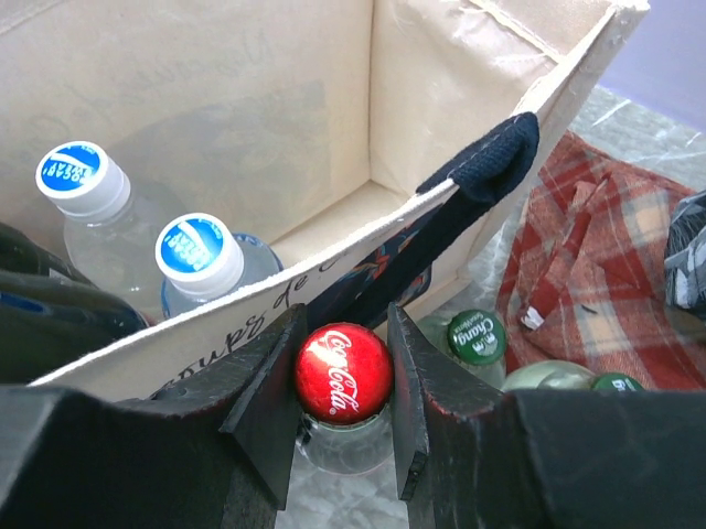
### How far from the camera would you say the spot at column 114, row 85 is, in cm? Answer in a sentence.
From the lens, the spot at column 114, row 85 is about 22.8 cm away.

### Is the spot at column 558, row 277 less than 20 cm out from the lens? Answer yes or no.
No

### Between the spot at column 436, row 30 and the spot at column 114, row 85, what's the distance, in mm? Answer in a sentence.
Measured point to point, the spot at column 436, row 30 and the spot at column 114, row 85 are 172 mm apart.

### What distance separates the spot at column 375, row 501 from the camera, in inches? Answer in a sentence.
The spot at column 375, row 501 appears at a camera distance of 12.4 in.

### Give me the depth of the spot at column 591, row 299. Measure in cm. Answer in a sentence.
The camera is separated from the spot at column 591, row 299 by 35.0 cm.

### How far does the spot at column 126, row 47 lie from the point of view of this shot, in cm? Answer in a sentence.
The z-distance from the camera to the spot at column 126, row 47 is 22.0 cm.

